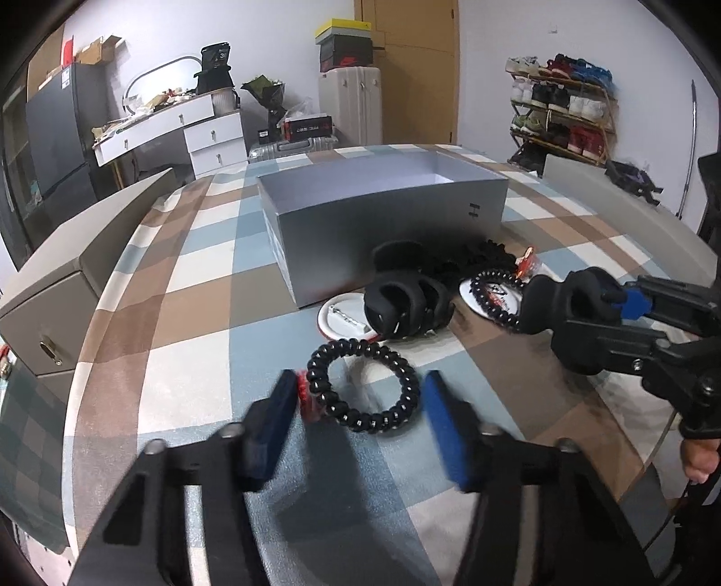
Q1. Report the depth difference of the white dresser at (201, 136) with respect to the point at (310, 246). No need to be exact.
A1. about 97 centimetres

Q2. Give me the range from the camera to the suitcase at (352, 108). No need to be exact.
A2. about 128 centimetres

Q3. Check: the shoe rack at (552, 115) nearer than 200 centimetres to camera?
A3. yes

Q4. Say the depth of the point at (271, 530). No need to be exact.
A4. about 8 centimetres

Q5. What is the depth value of the white round badge at (343, 316)? No need to be exact.
A5. about 16 centimetres

Q6. is the point at (173, 129) nearer to camera compared to the point at (388, 489)
A6. no

Q7. Which one is less deep in the scene, the point at (392, 392) or the point at (510, 223)?
A7. the point at (392, 392)

